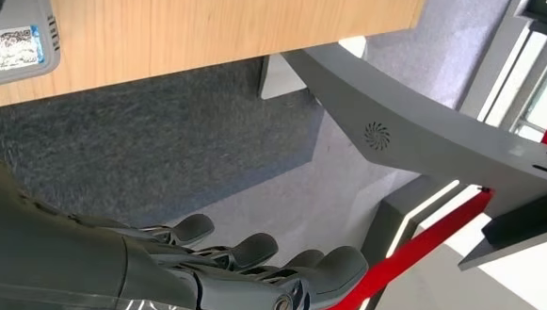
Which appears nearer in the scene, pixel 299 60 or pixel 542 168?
pixel 542 168

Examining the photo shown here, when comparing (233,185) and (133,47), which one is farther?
(233,185)

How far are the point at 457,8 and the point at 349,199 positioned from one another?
4.823 ft

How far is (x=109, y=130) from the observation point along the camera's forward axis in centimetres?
129.6

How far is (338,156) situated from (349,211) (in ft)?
2.526

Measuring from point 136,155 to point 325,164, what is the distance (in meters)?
1.319

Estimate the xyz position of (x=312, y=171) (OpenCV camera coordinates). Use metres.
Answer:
(0.223, 0.099, 2.406)

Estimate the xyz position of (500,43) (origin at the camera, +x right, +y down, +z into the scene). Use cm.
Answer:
(186.6, -91.7, 338.2)

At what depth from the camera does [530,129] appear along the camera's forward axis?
4.276m

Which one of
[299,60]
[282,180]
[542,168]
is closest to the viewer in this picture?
[542,168]

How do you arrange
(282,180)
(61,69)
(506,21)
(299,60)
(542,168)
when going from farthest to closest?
1. (506,21)
2. (282,180)
3. (299,60)
4. (542,168)
5. (61,69)

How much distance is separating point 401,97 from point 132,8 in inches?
47.59

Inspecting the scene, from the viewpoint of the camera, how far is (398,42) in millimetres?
2348

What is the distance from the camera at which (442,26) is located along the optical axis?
2.623 meters

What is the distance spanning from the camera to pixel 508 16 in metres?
3.279

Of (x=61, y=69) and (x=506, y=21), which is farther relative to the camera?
(x=506, y=21)

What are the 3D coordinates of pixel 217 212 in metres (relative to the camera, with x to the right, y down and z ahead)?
(-0.274, 0.276, 1.954)

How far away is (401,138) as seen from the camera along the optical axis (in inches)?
50.89

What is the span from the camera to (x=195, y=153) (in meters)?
1.628

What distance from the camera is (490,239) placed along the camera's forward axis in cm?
110.0

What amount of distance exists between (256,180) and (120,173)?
77.1 centimetres

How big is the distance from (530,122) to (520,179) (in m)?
3.775

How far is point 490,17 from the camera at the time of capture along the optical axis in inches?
122.64
